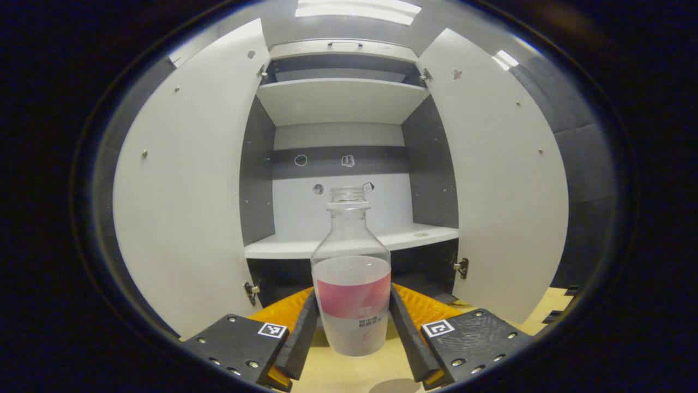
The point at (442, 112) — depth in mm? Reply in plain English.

The camera is 378mm from the point at (442, 112).

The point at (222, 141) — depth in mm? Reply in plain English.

The camera is 239mm from the point at (222, 141).

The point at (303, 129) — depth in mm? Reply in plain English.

The camera is 607mm from the point at (303, 129).

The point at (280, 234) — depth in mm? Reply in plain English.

The camera is 552mm from the point at (280, 234).

